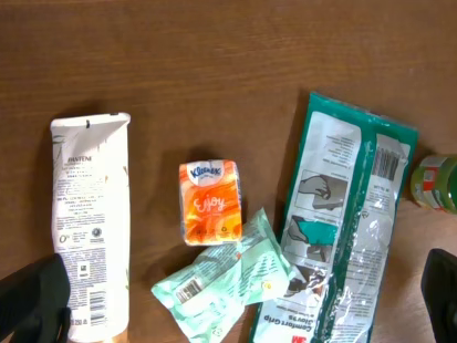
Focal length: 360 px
Hey, can you tell whether the small orange carton at (210, 195) is left or right of the gripper in this picture?
left
From the gripper, is the soft light green packet at (236, 277) toward the left or right edge of the image?
left
Would a person carrying the small orange carton at (210, 195) over to the white tube at (90, 137) have to move it toward the right or the left side of the photo?
left
Would the gripper's fingertips pass the white tube at (90, 137) on a forward move of 300 mm? Write 1 for yes and 0 for no.
1
Is advancing the gripper 400 mm too little to take its fingertips up to the small orange carton at (210, 195)? Write 1 for yes and 0 for no.
0
Answer up or down. In the frame, which way is the white tube at (90, 137) from the small orange carton at (210, 195)?
up
Which vertical image direction gets the gripper out of the way of the soft light green packet at (236, 277)?
up
